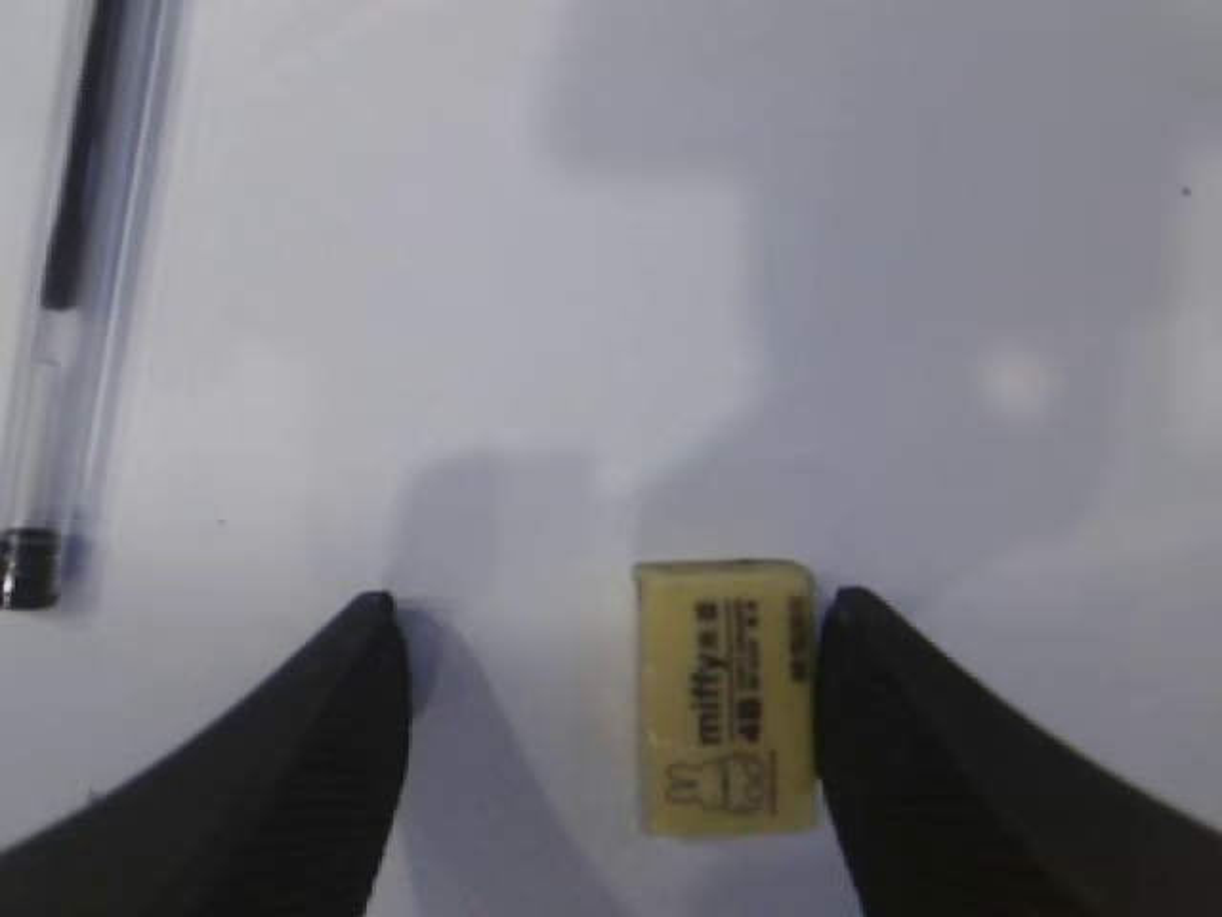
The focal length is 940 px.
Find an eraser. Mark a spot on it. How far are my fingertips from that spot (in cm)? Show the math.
Where the fingertips would meet: pixel (606, 619), depth ≈ 12.1 cm
Eraser: pixel (726, 694), depth ≈ 11.4 cm
Forward = object depth − fingertip depth = 11.4 − 12.1 = -0.7 cm
Right of the fingertips ≈ 1.5 cm
Down from the fingertips ≈ 0.8 cm
Straight-line distance = √(forward² + right² + down²) = √((-0.7)² + 1.5² + 0.8²) = 1.8 cm
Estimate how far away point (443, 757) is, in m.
0.126
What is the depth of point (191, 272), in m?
0.121
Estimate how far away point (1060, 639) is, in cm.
13.0
